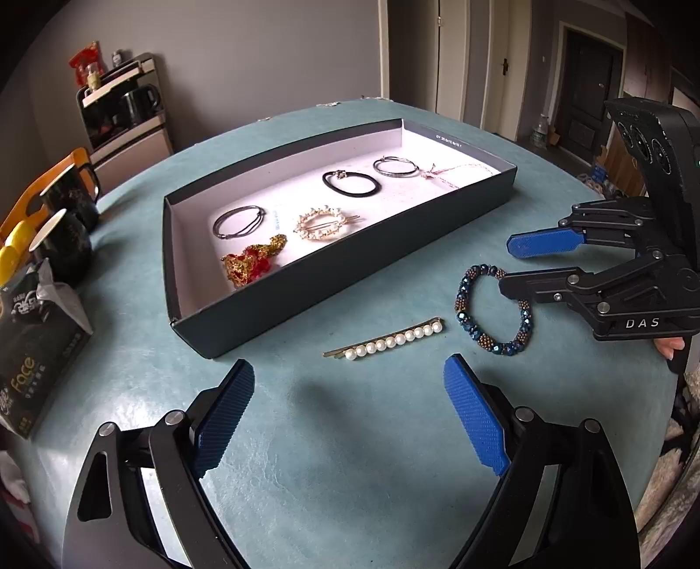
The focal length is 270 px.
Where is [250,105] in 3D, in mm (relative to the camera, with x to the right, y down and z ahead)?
(-516, -965, 1095)

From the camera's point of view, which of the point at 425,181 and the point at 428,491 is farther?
the point at 425,181

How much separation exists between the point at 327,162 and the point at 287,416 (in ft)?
0.860

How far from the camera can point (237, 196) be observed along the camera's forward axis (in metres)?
0.247

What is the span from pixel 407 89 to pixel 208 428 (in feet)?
8.544

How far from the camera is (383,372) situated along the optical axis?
0.134 metres

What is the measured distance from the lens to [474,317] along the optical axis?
151mm

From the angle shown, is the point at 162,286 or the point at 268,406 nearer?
the point at 268,406

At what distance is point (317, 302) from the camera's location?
0.532 ft

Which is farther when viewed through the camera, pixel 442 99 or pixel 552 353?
pixel 442 99

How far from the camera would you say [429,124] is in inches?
15.92

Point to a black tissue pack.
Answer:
[31,350]

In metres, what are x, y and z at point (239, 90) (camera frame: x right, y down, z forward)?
(-0.560, -1.011, 1.005)

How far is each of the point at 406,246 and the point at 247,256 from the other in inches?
4.13

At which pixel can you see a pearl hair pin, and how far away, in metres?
[385,342], 0.142 metres

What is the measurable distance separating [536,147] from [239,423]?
12.561 feet

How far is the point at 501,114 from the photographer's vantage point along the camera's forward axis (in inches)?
95.00

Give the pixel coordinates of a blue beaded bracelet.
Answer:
(473,326)

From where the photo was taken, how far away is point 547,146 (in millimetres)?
2538

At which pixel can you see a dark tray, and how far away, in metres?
(350, 280), 0.166 metres

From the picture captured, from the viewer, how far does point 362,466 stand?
10.3 cm
